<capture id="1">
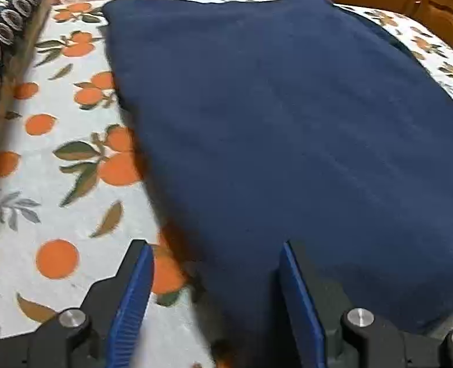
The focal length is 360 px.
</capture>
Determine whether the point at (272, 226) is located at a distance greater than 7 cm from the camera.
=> Yes.
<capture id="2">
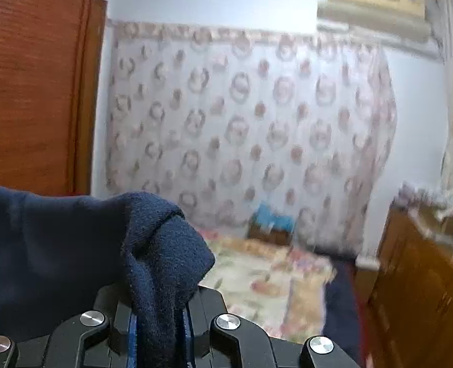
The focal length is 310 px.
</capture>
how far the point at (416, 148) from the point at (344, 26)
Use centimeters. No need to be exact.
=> Approximately 103 cm.
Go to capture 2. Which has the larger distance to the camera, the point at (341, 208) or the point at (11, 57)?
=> The point at (341, 208).
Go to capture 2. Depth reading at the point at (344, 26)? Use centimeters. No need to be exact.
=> Approximately 195 cm.
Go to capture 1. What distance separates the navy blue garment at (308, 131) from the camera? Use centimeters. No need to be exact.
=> Approximately 20 cm.
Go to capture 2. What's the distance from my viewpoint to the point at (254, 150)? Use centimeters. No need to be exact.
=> Approximately 227 cm.
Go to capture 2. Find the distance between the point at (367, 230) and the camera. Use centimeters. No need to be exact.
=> Approximately 219 cm.
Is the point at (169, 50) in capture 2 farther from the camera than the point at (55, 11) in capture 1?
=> Yes.
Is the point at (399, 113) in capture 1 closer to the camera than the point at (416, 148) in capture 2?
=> Yes.
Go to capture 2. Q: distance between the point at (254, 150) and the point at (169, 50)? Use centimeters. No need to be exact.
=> Approximately 102 cm.
